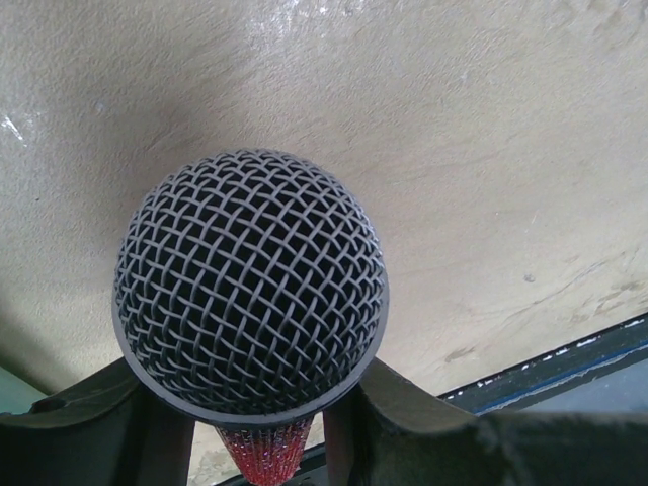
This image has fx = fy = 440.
What's the straight-line gap from fingertip to the microphone at pixel (x=251, y=293)? -> 7.6 centimetres
